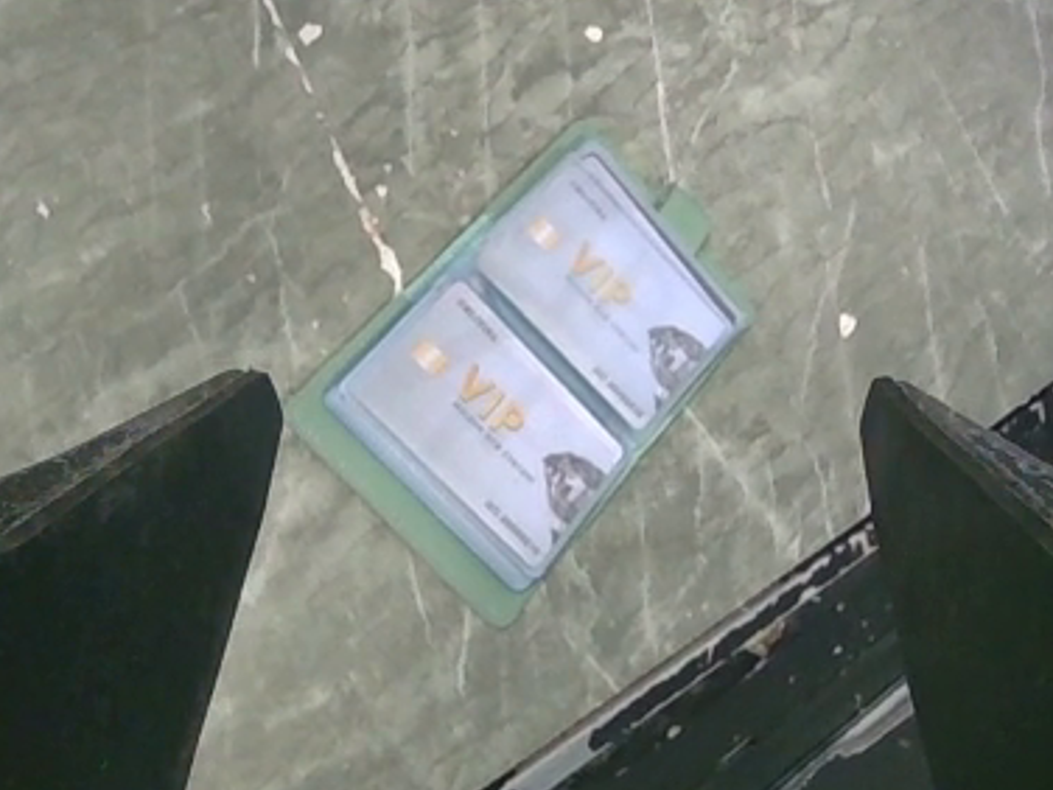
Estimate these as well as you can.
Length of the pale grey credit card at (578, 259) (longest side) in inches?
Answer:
3.5 inches.
